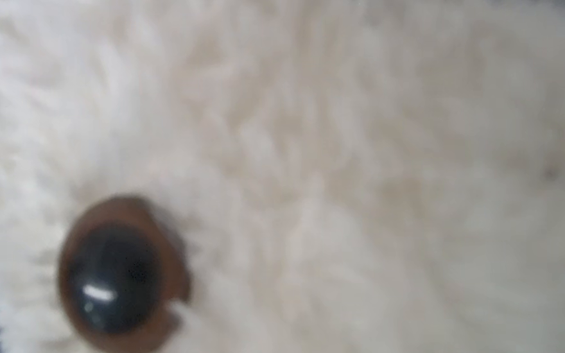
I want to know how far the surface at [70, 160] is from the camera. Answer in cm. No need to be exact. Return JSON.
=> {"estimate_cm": 6}
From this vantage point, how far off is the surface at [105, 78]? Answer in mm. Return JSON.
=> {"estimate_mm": 56}
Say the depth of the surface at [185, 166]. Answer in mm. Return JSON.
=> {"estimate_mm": 56}
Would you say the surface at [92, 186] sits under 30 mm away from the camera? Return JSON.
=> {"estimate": false}
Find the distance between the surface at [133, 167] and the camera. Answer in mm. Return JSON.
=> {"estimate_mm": 56}
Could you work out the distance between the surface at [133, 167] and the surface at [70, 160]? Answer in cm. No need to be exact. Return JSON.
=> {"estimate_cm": 1}
